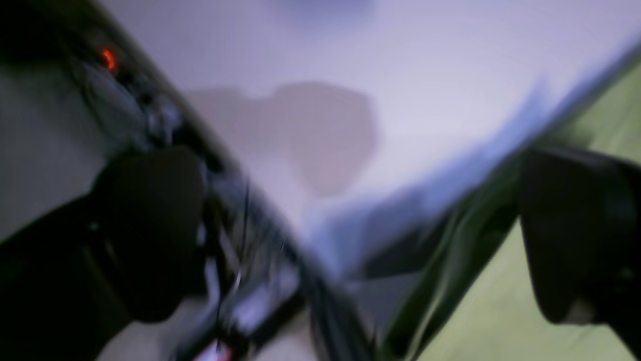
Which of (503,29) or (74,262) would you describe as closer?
(74,262)

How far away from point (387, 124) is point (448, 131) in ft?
0.09

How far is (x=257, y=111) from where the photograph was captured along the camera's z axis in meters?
0.16

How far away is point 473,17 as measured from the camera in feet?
0.53

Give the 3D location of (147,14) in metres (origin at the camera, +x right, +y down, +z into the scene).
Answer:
(-0.055, -0.054, 0.144)

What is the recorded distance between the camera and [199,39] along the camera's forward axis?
0.487 feet

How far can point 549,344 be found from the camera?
0.18 m

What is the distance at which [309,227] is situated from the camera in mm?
172

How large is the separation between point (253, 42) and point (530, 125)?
0.403ft

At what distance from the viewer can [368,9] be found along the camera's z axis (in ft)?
0.51

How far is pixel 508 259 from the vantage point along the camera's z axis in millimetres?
163

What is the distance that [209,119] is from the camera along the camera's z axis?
0.509 ft

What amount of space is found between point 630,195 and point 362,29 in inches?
4.65

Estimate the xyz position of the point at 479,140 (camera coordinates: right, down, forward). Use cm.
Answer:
(7.0, -1.8, 17.4)

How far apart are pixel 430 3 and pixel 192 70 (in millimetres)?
92

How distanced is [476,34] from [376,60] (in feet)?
0.14

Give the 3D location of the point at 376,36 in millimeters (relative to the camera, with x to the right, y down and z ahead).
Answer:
(22, -55, 158)

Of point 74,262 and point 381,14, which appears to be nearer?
point 74,262

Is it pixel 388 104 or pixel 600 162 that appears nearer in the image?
pixel 600 162

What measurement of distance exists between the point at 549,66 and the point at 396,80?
0.232 feet

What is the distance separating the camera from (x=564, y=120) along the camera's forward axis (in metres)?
0.18
